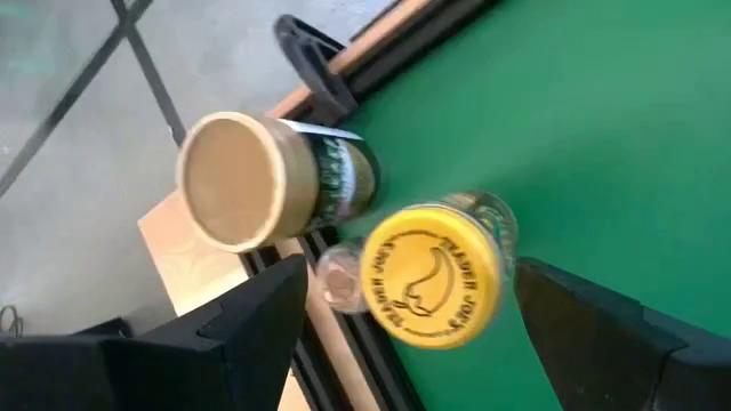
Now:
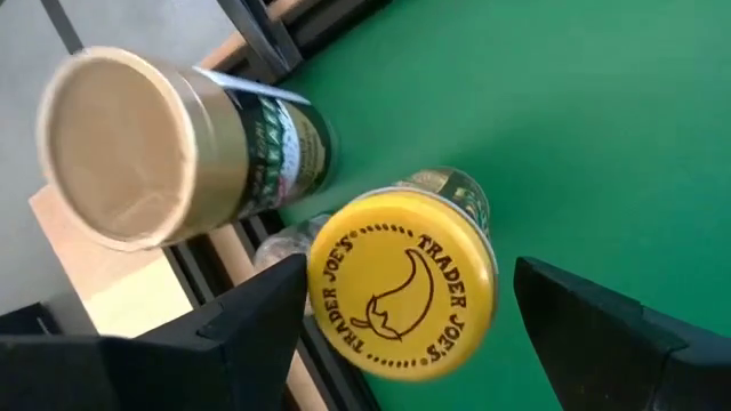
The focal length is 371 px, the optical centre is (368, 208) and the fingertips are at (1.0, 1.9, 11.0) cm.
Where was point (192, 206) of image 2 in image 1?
[280, 219]
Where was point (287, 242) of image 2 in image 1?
[343, 252]
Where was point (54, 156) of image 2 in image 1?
[187, 187]
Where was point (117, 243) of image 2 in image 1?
[226, 246]
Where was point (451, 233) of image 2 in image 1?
[465, 235]
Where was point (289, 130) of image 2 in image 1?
[347, 162]
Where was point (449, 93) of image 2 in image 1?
[480, 127]
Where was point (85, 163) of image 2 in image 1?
[207, 190]
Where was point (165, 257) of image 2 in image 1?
[242, 267]
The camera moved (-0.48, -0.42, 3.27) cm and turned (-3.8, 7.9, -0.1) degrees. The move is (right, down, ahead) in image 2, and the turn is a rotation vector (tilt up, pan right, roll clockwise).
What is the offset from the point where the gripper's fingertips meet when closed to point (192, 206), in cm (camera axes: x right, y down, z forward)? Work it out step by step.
Match in image 1: (280, 219)
Lens distortion: small
With the camera's turn undone = (280, 219) rotated by (3.8, -7.9, 0.1) degrees = (224, 194)
Shift in x = 224 − 192 = 32 px
Pixels from centre = 224 − 368 = -144 px
Depth = (focal length × move right − pixels from centre × move ahead) / shift = (371 × (-0.48) − (-144) × 3.27) / 32 = (-178.08 − (-470.88)) / 32 = 292.8 / 32 = 9.2 cm
Right of the camera = (x − centre x) × depth / focal length = (192 − 368) × 9.2 / 371 = -4.4 cm
Down from the camera = (y − centre y) × depth / focal length = (206 − 208) × 9.2 / 371 = 0.0 cm
From the fingertips = (right, down, depth) − fingertips = (-4.4, 0.0, 9.2) − (1.0, 1.9, 11.0) = (-5.4, -1.9, -1.8) cm
Between the fingers? no
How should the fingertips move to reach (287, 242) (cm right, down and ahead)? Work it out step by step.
Match in image 1: (343, 252)
Lens distortion: small
With the camera's turn undone = (343, 252) rotated by (3.8, -7.9, 0.1) degrees = (291, 228)
Shift in y = 228 − 242 = -14 px
Pixels from centre = 228 − 208 = 20 px
Depth = (focal length × move down − pixels from centre × move ahead) / shift = (371 × (-0.42) − 20 × 3.27) / (-14) = (-155.82 − 65.4) / (-14) = -221.22 / (-14) = 15.8 cm
Right of the camera = (x − centre x) × depth / focal length = (287 − 368) × 15.8 / 371 = -3.4 cm
Down from the camera = (y − centre y) × depth / focal length = (242 − 208) × 15.8 / 371 = 1.4 cm
From the fingertips = (right, down, depth) − fingertips = (-3.4, 1.4, 15.8) − (1.0, 1.9, 11.0) = (-4.4, -0.5, 4.8) cm
Between the fingers? no
